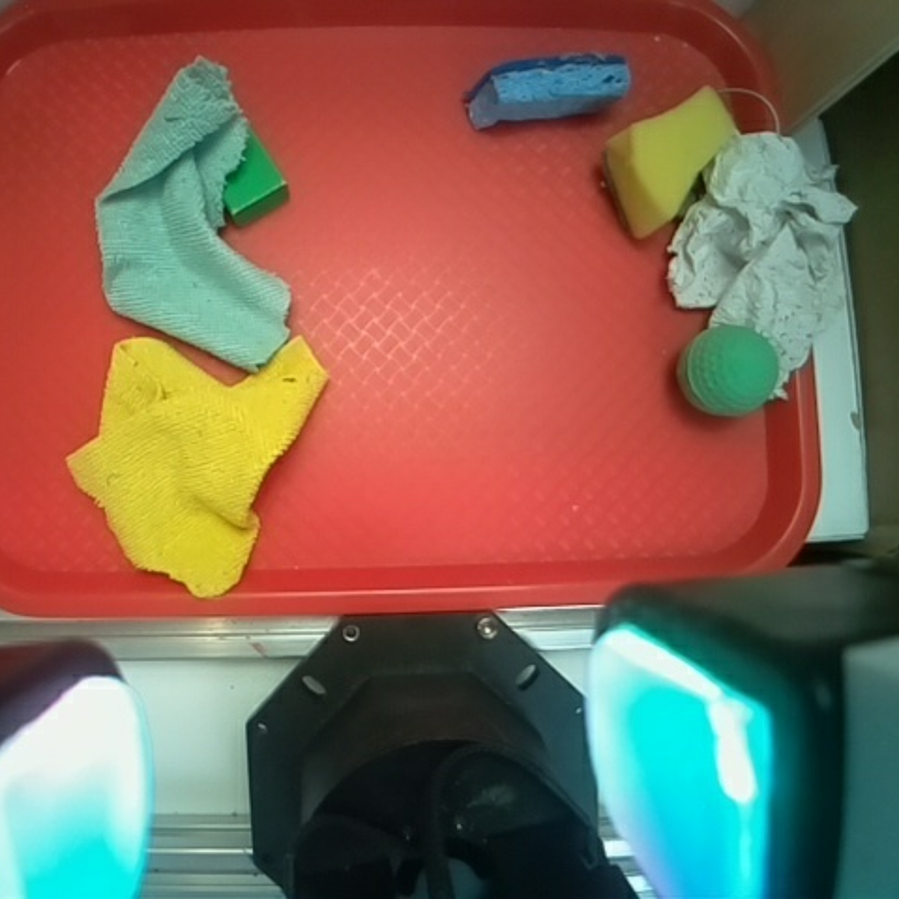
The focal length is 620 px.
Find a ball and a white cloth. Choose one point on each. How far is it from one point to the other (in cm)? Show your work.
Ball: pixel (725, 368), depth ≈ 26.3 cm
White cloth: pixel (763, 242), depth ≈ 27.4 cm
Gap in the image plane ≈ 6.6 cm
Depth gap = 27.4 - 26.3 = 1.1 cm
Straight-line distance = √(gap in the image plane² + depth gap²) = √(6.6² + 1.1²) = 6.7 cm
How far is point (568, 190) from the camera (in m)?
0.302
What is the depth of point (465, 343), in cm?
29.7
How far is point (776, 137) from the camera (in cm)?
26.2
